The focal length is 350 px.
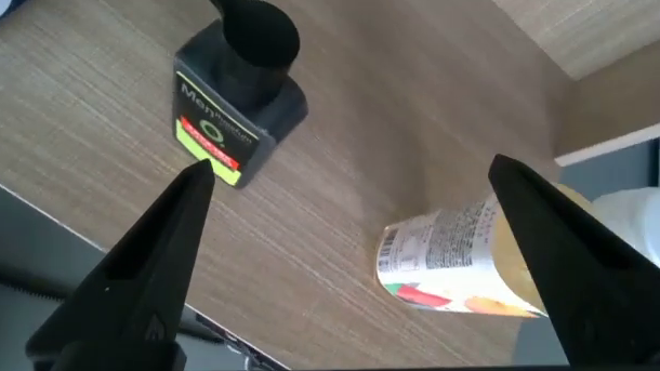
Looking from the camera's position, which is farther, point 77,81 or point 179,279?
point 77,81

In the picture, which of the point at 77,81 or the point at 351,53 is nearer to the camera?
the point at 77,81

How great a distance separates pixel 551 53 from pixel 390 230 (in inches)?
12.99

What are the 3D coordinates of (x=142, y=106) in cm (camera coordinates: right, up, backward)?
(-12.2, 5.2, -22.3)

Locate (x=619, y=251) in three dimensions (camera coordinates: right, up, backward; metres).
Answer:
(0.064, -0.015, -0.079)

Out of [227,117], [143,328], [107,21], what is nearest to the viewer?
[143,328]

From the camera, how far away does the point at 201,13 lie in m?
0.256

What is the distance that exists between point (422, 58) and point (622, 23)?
0.223 m

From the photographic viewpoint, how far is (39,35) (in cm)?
20.9

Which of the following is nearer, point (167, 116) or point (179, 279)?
point (179, 279)

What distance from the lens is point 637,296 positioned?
6.9 cm

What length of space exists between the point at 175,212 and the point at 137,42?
201 mm

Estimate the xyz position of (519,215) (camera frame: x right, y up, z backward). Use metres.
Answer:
(0.055, -0.009, -0.103)

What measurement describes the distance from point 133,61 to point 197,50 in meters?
0.108

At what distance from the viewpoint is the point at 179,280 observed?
85mm

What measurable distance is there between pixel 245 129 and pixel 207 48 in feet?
0.127

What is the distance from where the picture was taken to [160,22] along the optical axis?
9.52 inches

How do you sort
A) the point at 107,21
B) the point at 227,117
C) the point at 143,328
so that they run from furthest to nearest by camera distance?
1. the point at 107,21
2. the point at 227,117
3. the point at 143,328

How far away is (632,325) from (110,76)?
26.8cm

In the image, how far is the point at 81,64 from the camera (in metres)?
0.215

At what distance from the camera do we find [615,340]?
70 millimetres

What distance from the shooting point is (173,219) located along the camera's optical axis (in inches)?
3.31

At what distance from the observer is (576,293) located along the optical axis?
0.081 m
